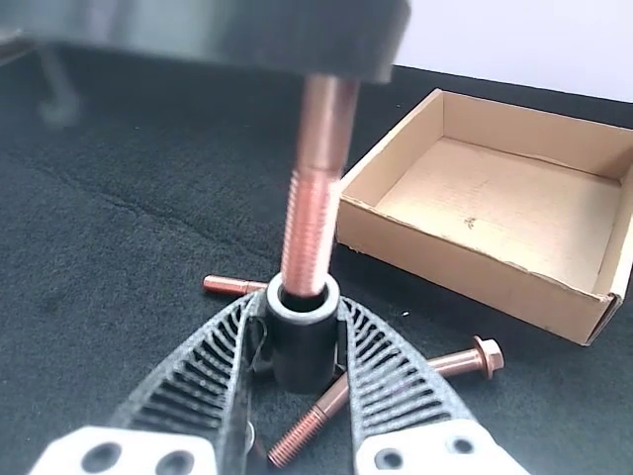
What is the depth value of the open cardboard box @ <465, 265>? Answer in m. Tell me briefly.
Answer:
Maybe 0.243 metres.
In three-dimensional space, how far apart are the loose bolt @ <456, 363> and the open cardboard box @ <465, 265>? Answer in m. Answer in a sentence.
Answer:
That's roughly 0.052 metres.
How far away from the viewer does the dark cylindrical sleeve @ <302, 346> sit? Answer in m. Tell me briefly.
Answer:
Around 0.120 metres.
